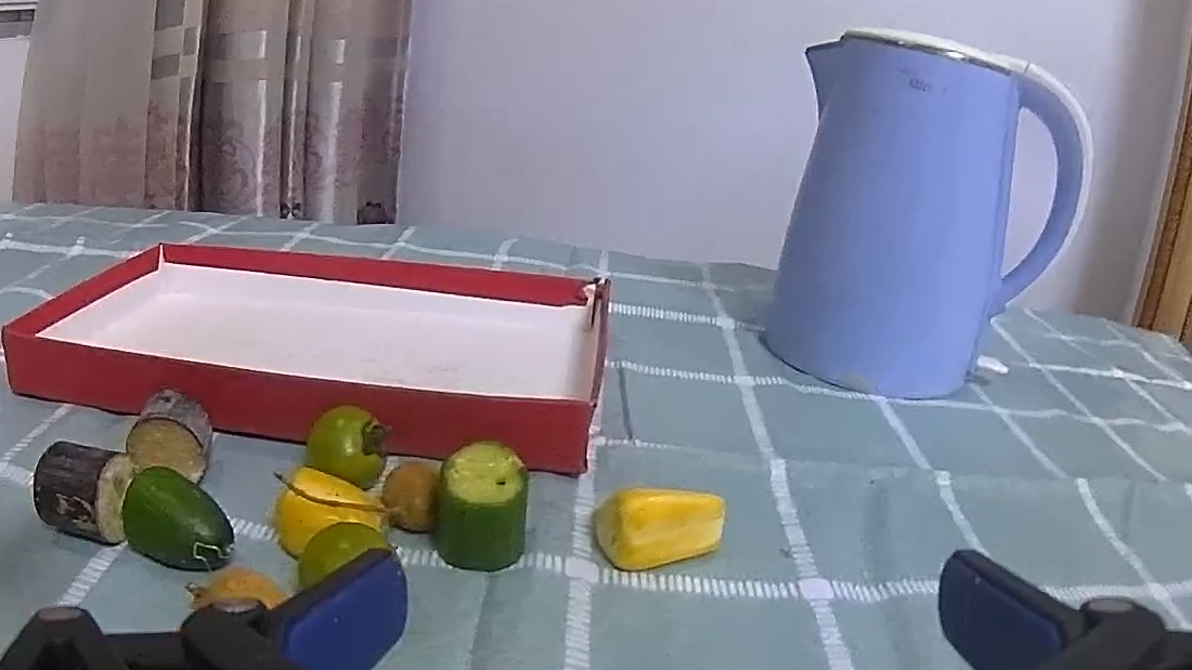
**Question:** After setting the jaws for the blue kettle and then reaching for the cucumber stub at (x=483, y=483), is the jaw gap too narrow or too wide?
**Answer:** Too wide

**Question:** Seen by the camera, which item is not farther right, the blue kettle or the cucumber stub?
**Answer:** The cucumber stub

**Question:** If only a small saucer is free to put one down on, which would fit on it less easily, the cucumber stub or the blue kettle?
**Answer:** The blue kettle

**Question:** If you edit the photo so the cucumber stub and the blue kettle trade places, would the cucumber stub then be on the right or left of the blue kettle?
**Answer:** Right

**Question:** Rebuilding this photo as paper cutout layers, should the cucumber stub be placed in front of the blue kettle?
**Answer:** Yes

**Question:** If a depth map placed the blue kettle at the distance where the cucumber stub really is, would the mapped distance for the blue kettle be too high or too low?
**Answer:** Too low

